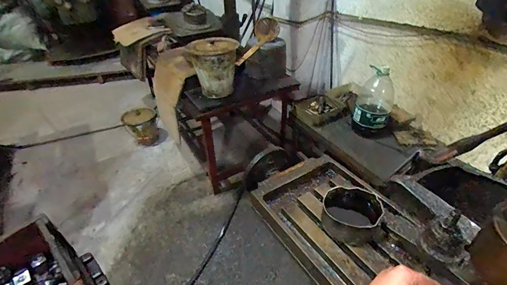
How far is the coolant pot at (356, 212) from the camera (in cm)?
55.3
